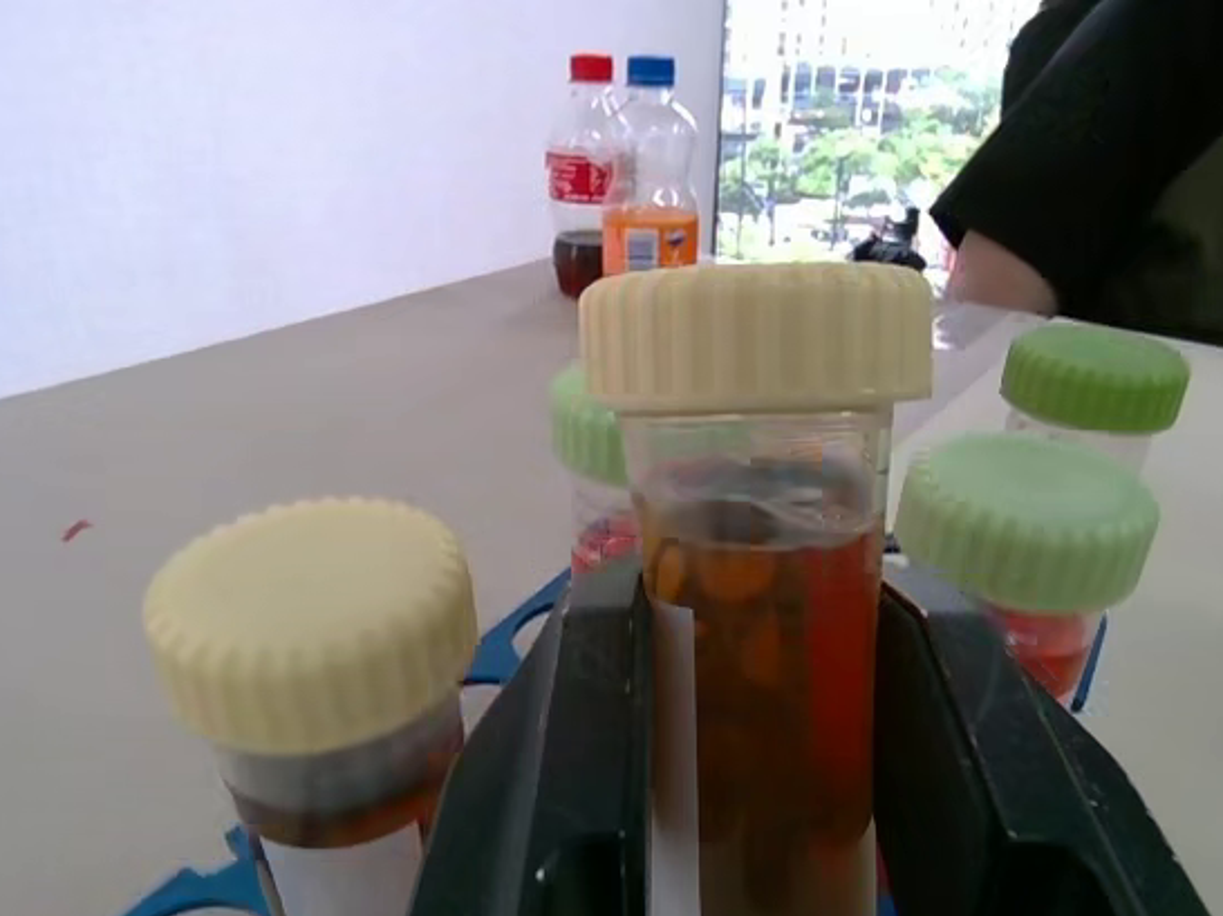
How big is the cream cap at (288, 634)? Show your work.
True size ≈ 3.3 cm
Endpoints: (161, 673), (469, 579)
Size in the image = √((469 − 161)² + (673 − 579)²) = 322 px
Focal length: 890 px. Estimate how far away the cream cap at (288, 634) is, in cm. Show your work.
Depth = focal length × true size / size in the image = 890 × 3.3 / 322 = 9.1 cm
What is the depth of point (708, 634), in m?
0.08
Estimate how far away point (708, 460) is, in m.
0.08
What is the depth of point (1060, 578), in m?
0.12
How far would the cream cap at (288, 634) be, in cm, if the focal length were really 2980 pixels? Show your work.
Depth = focal length × true size / size in the image = 2980 × 3.3 / 322 = 30.5 cm
